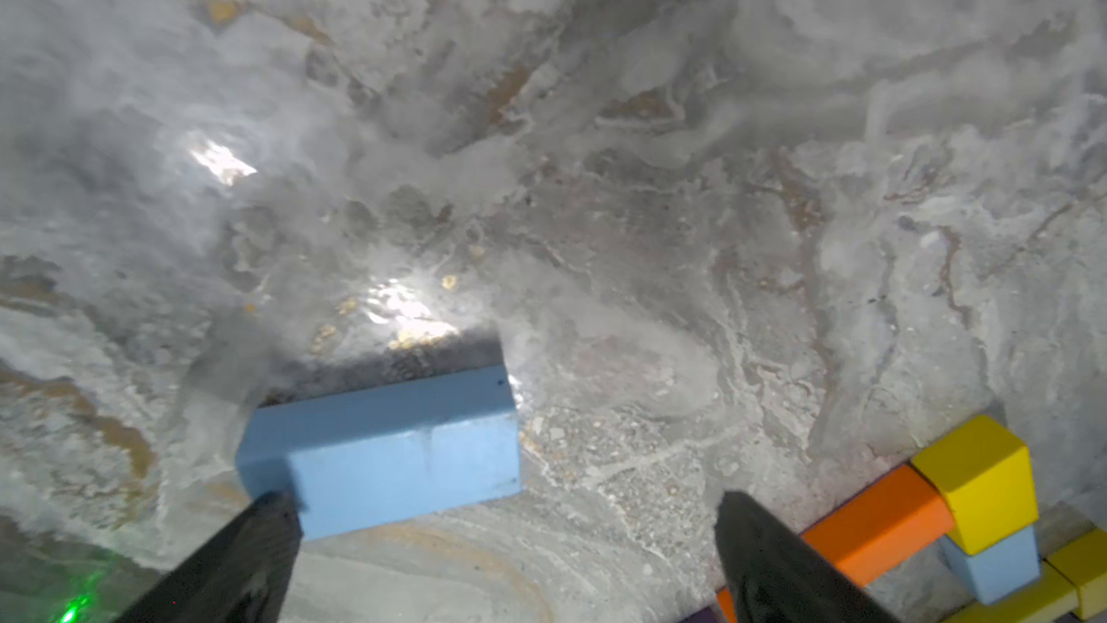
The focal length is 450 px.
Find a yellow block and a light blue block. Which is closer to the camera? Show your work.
Yellow block: pixel (973, 464), depth ~ 15.9 cm
Light blue block: pixel (389, 453), depth ~ 10.1 cm
Compare the depths: 10.1 < 15.9
Answer: light blue block
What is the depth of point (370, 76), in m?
0.080
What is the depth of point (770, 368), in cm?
13.2
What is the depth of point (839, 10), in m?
0.090
